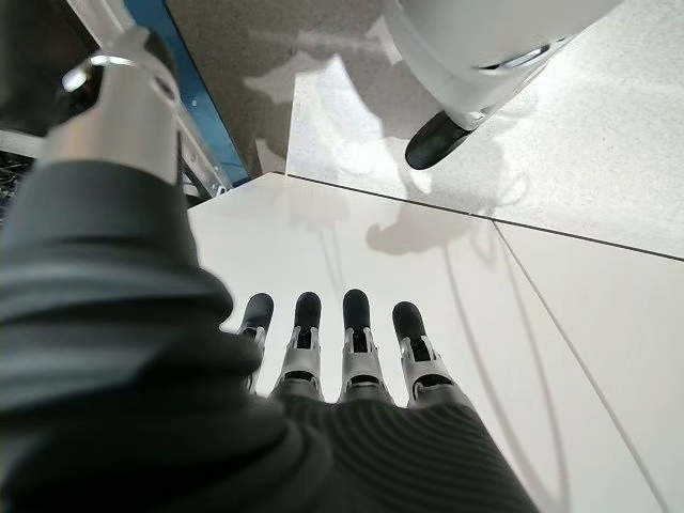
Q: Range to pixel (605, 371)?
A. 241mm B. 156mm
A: A
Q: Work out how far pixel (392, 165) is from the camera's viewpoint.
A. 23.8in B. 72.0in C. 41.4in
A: A
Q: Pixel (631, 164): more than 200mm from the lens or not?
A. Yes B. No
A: A
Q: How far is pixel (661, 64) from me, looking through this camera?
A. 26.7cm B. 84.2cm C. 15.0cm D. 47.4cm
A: D
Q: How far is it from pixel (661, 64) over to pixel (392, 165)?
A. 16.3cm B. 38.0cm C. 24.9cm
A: B
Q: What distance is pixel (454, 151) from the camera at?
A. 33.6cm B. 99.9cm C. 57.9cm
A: C
